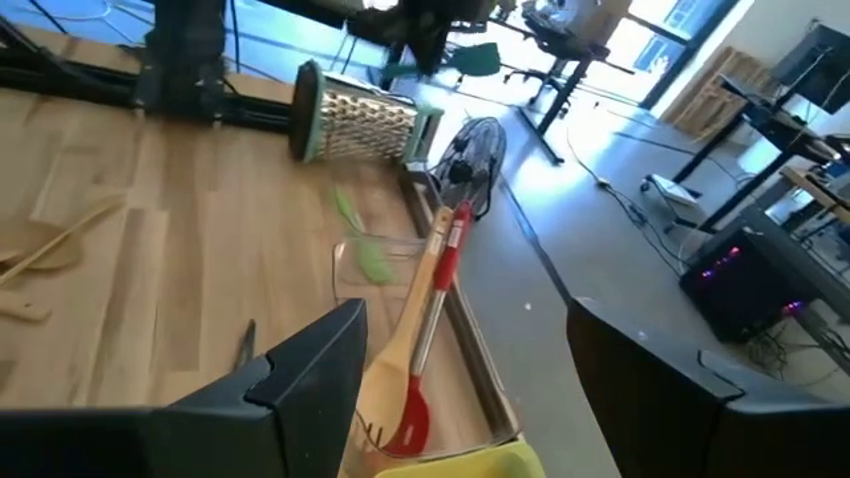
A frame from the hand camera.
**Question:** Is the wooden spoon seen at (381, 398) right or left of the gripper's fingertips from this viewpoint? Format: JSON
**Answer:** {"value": "left"}

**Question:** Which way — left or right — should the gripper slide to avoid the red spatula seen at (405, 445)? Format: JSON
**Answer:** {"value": "right"}

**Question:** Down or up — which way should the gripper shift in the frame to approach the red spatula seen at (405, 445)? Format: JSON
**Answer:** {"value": "down"}

